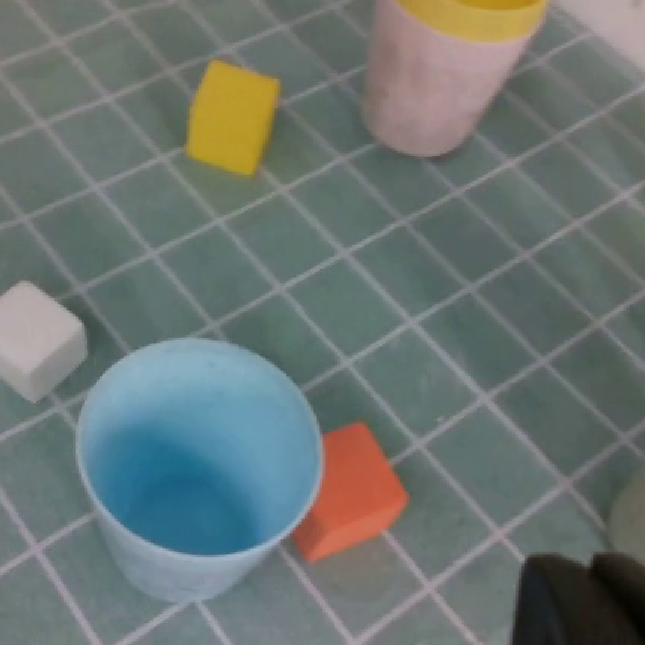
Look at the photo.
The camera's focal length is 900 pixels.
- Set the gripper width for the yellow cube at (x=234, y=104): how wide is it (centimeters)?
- 4.0 centimeters
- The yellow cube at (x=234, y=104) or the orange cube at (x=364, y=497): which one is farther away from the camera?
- the yellow cube
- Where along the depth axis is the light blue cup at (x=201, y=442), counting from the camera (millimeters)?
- 343 millimeters
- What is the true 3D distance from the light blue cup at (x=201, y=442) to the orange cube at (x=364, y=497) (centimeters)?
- 6.4 centimeters
